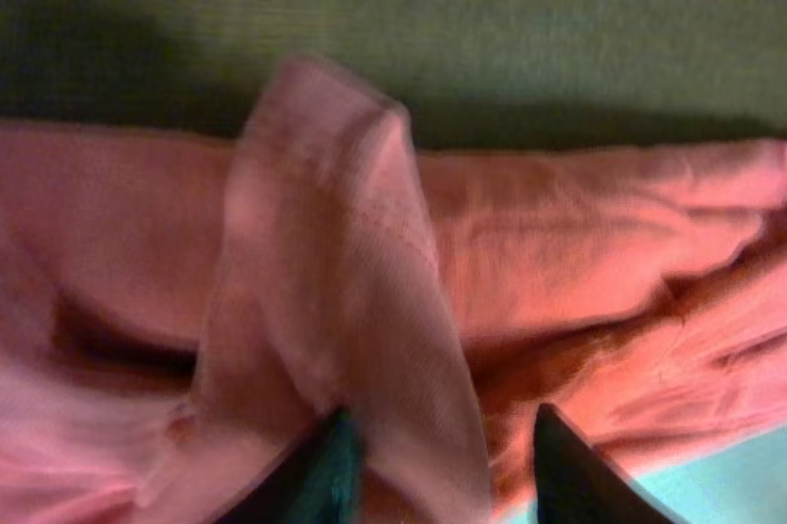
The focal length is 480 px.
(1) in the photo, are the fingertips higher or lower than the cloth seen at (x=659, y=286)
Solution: lower
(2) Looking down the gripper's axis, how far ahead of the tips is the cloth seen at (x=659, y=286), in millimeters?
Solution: 87 millimeters
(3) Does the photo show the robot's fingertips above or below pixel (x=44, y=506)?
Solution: above
